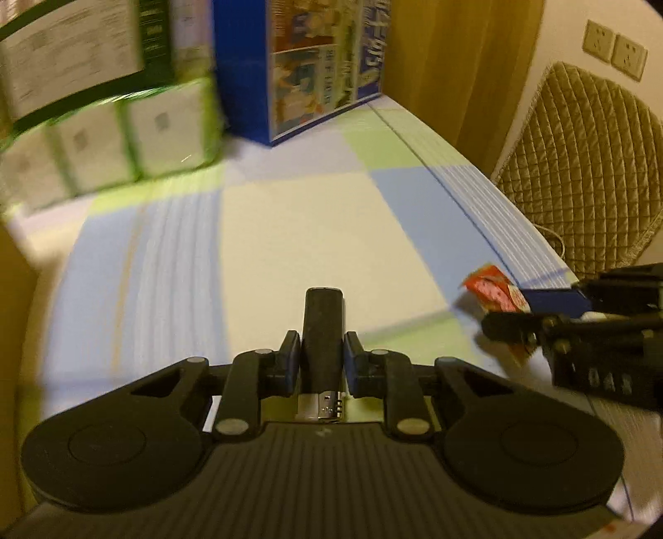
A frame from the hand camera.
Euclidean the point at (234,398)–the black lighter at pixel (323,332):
85 mm.
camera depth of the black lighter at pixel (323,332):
153 mm.
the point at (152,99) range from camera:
220 mm.
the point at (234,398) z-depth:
71 mm.
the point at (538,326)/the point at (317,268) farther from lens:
The point at (317,268).
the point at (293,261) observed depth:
219 mm.
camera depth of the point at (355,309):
196 mm.
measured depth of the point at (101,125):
215 mm.
